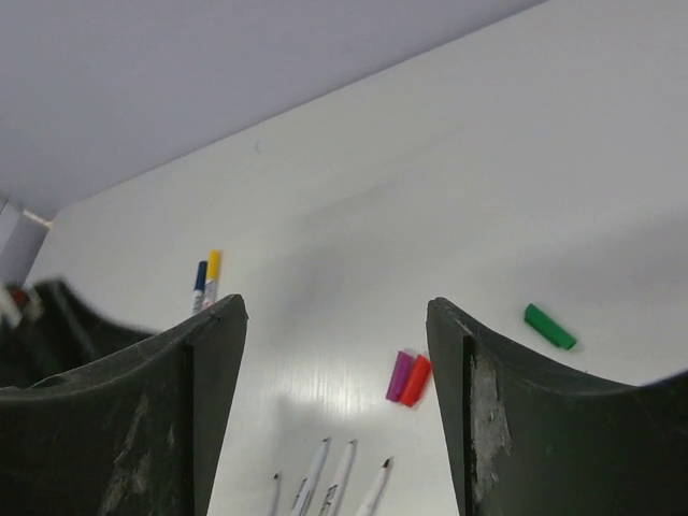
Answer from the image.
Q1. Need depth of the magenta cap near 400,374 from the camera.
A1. 34.5 cm.

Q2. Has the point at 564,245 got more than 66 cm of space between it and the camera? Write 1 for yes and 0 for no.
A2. 0

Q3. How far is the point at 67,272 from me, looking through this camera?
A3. 68.1 cm.

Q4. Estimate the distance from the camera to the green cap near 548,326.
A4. 31.4 cm.

